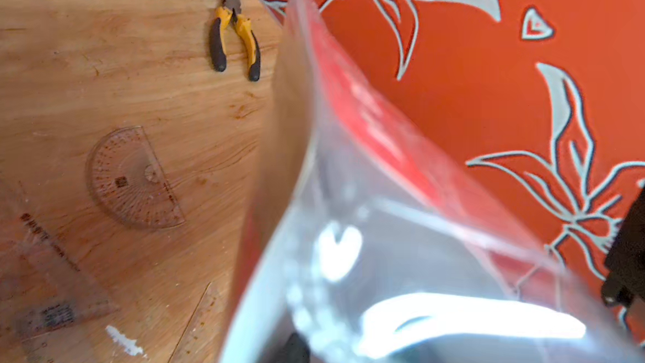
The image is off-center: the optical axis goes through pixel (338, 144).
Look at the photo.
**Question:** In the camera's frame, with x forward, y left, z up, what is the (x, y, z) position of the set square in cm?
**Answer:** (24.1, 20.6, -7.8)

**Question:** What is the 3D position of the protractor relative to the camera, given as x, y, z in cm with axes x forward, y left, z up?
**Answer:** (31.3, 17.9, -3.3)

